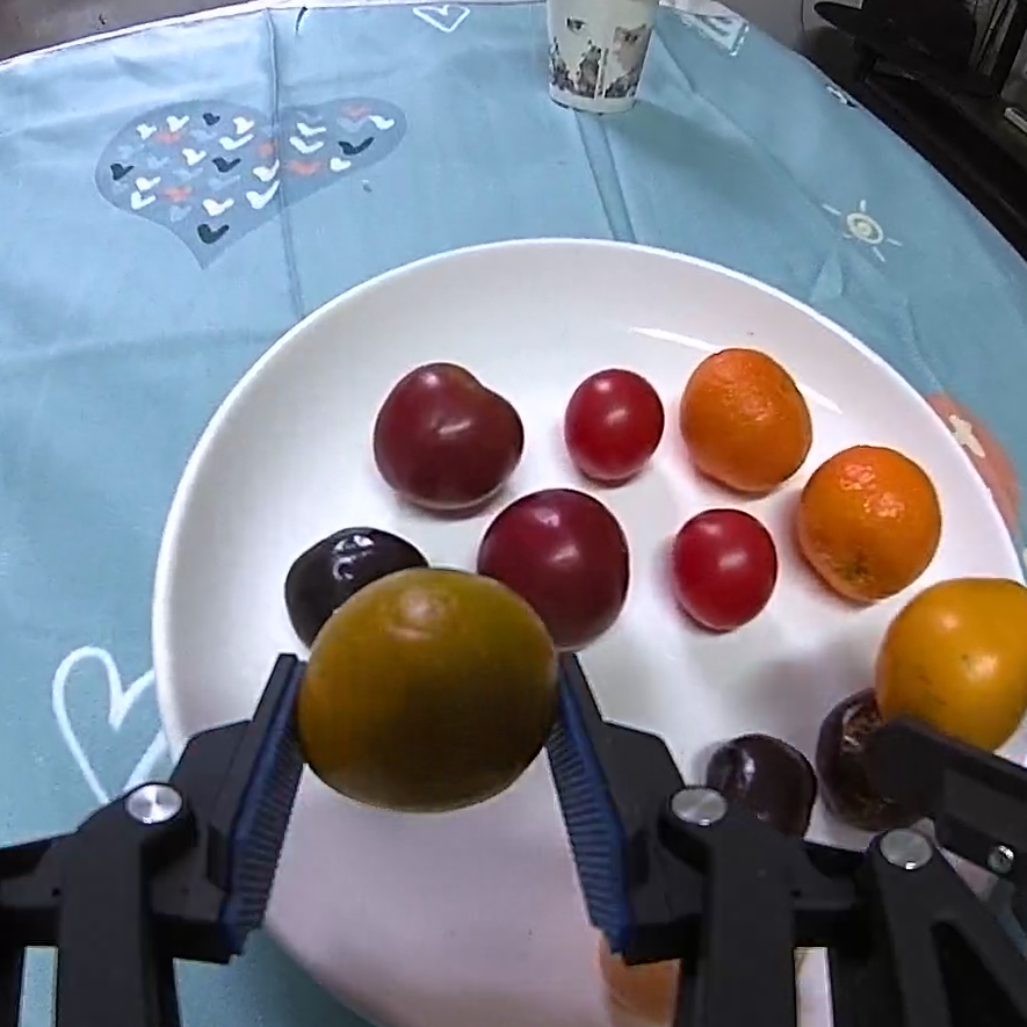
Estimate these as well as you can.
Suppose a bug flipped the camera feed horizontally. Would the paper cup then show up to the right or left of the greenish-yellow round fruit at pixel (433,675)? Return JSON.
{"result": "left"}
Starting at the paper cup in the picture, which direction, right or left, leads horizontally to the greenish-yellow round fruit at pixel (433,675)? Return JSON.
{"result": "left"}
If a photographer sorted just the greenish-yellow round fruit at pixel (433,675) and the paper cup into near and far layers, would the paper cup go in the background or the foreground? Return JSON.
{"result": "the background"}
